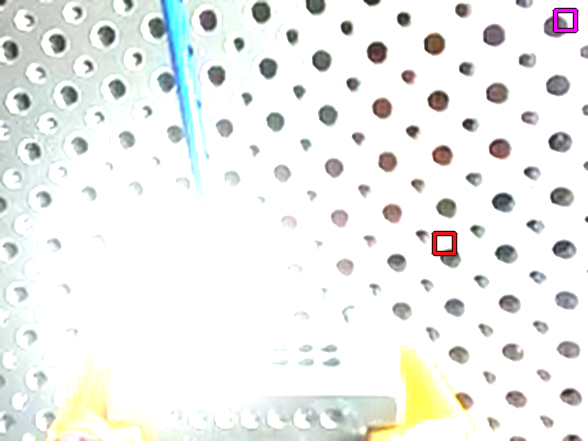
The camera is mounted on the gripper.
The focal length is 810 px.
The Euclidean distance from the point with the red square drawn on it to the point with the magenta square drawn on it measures 88 millimeters.
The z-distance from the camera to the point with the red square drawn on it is 312 millimeters.
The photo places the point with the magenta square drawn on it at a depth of 289 millimeters.
